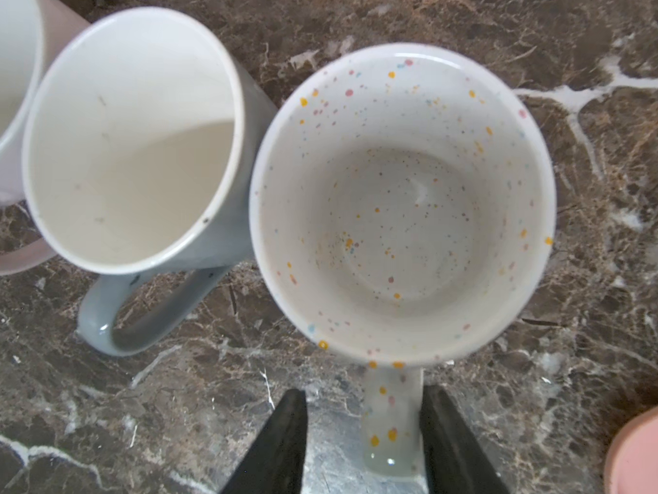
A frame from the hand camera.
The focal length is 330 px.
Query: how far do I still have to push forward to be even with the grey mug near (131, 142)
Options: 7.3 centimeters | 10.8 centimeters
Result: 7.3 centimeters
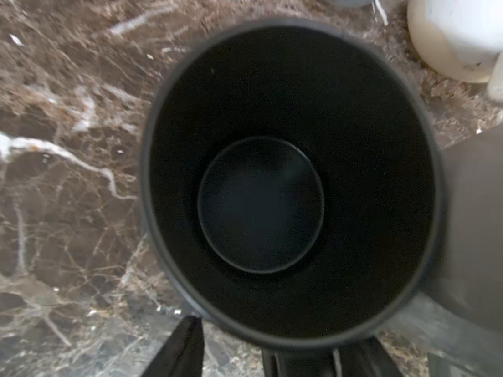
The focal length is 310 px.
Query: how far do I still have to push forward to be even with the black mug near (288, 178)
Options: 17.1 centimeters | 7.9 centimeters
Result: 7.9 centimeters
